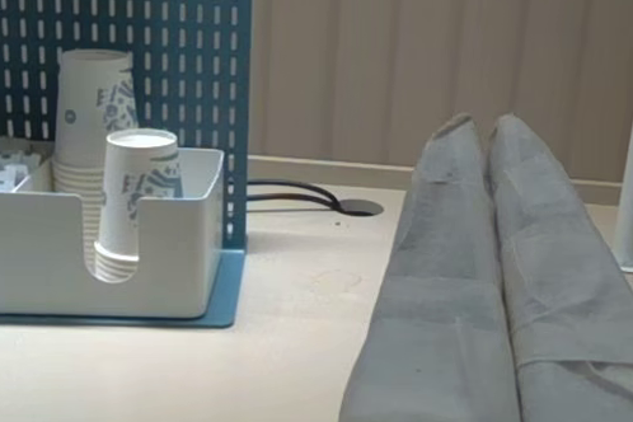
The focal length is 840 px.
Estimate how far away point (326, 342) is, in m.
0.65
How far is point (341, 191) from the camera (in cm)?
100.5
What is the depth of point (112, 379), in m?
0.57
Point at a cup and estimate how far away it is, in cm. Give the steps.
Position in the image: (142, 150)
Opposite edges: (105, 190), (178, 196)
Span in pixels = √((178 - 105)² + (196 - 190)²) = 73 px
Actual span ≈ 5.3 cm
Depth = focal length · actual span / span in pixels = 840 · 5.3 / 73 = 61.0 cm
